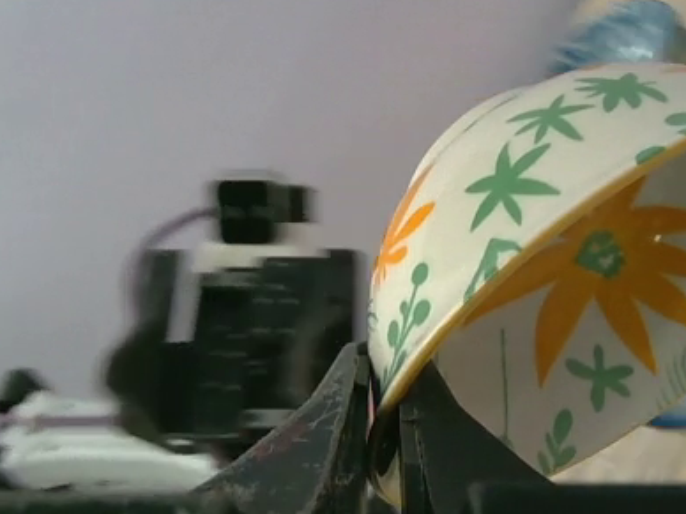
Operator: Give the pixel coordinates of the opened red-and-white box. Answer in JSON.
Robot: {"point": null}
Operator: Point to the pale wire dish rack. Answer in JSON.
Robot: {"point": null}
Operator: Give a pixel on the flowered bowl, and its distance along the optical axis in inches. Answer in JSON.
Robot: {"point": [621, 260], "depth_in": 6.8}
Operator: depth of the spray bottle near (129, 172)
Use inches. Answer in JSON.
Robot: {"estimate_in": null}
